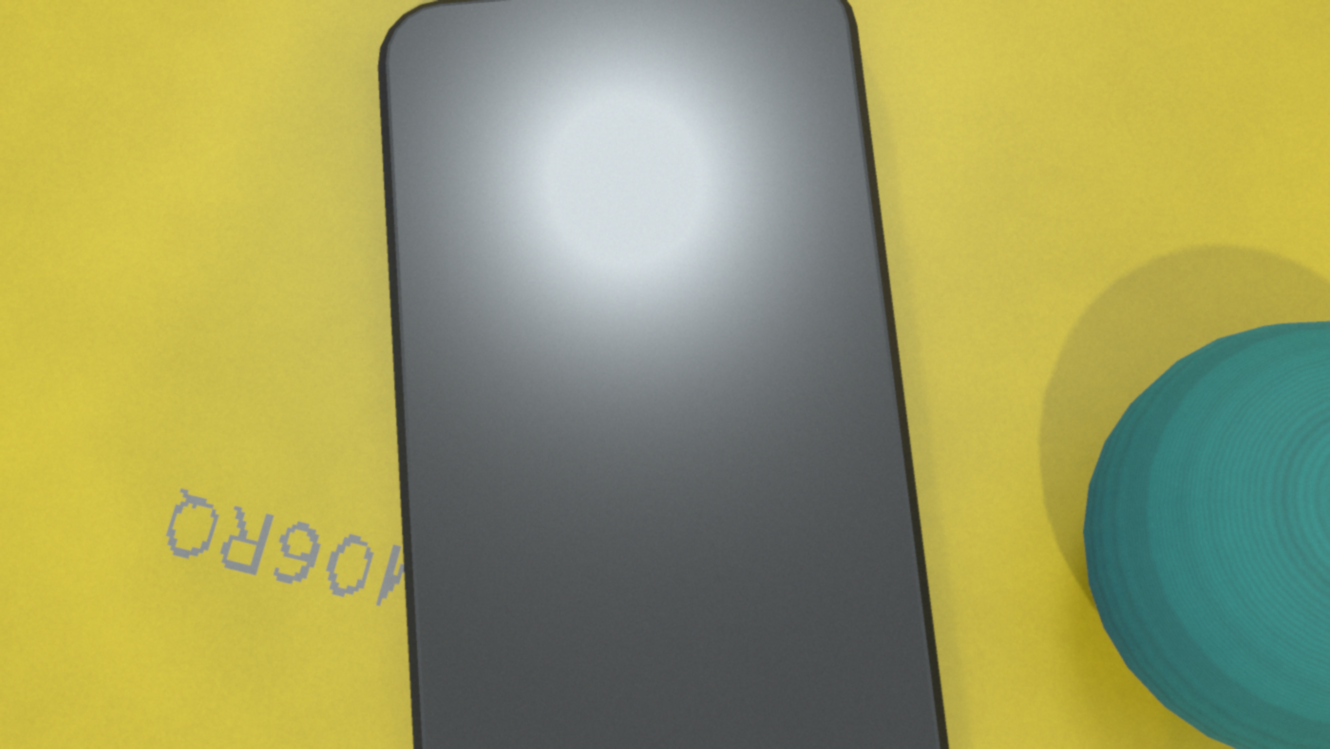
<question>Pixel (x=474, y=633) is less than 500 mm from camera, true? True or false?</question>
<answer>true</answer>
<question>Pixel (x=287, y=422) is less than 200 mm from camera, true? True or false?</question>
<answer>false</answer>
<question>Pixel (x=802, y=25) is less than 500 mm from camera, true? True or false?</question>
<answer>true</answer>
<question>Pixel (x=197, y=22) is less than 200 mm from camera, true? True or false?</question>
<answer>false</answer>
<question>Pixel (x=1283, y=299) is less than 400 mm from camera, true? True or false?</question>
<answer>true</answer>
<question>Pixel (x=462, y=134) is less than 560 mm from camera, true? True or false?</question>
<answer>true</answer>
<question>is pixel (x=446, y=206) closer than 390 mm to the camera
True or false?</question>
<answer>true</answer>
